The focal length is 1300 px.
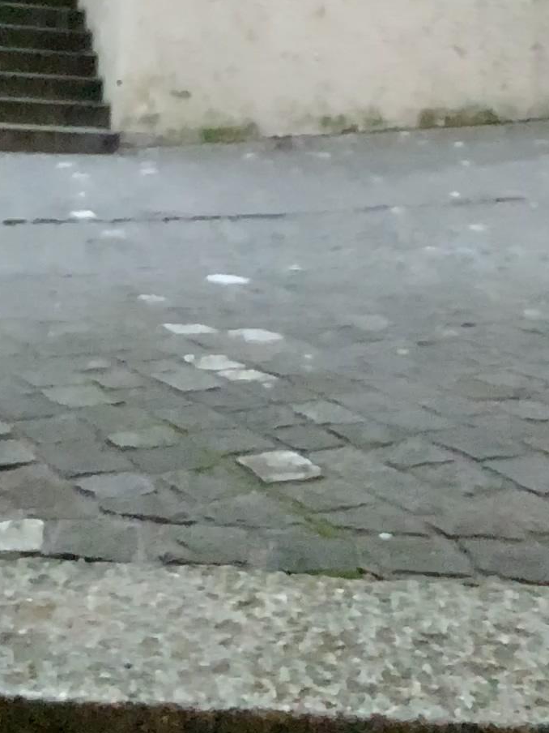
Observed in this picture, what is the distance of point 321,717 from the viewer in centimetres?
105

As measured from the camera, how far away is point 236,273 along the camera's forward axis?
309cm

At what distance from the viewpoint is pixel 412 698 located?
1.08 meters

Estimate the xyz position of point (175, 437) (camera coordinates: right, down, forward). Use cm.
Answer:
(-13, 9, 168)

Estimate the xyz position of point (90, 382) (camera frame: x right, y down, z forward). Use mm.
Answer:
(-269, 24, 1900)

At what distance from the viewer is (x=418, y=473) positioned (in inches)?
64.5

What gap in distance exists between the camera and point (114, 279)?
287 cm

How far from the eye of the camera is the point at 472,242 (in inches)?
152

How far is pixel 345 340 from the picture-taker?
7.83 feet

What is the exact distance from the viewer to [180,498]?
4.82 ft

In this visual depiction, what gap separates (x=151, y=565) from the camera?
1.30m
